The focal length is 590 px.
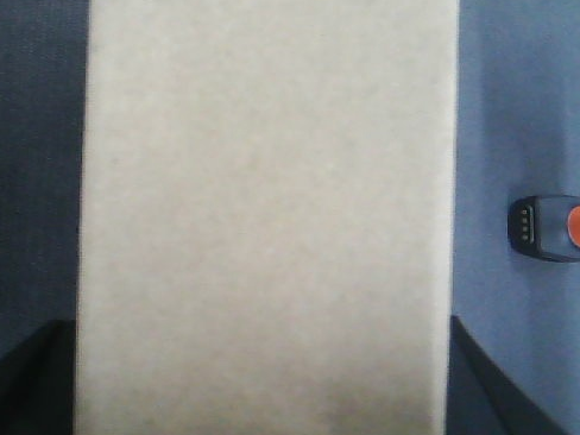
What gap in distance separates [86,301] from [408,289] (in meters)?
0.042

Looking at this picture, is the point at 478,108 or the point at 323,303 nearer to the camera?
the point at 323,303

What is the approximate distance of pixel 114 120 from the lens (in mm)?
76

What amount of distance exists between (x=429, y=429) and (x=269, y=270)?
0.093 feet

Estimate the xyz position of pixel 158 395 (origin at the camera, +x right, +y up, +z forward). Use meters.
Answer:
(-0.017, -0.023, 0.075)

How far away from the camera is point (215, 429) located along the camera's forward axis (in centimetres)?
7.5

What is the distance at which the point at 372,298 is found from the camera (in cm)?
7.7

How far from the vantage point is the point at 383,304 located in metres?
0.077

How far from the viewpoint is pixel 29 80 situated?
0.215 metres

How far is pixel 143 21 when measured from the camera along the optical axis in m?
0.077

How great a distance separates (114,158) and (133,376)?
0.093 feet

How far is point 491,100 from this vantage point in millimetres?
360

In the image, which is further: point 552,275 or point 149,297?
point 552,275

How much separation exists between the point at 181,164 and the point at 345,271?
1.00 inches

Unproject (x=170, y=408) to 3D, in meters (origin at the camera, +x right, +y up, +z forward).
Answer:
(-0.015, -0.024, 0.075)

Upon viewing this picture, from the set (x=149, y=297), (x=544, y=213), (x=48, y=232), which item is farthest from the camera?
(x=544, y=213)

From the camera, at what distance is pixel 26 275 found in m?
0.212

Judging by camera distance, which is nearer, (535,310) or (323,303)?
(323,303)

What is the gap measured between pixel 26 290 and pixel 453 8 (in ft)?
0.608

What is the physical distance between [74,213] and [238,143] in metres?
0.165

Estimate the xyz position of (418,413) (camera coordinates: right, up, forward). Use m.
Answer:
(0.016, -0.025, 0.077)

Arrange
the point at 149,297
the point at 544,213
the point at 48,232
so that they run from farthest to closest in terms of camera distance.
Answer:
the point at 544,213, the point at 48,232, the point at 149,297

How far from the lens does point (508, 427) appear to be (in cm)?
7.6
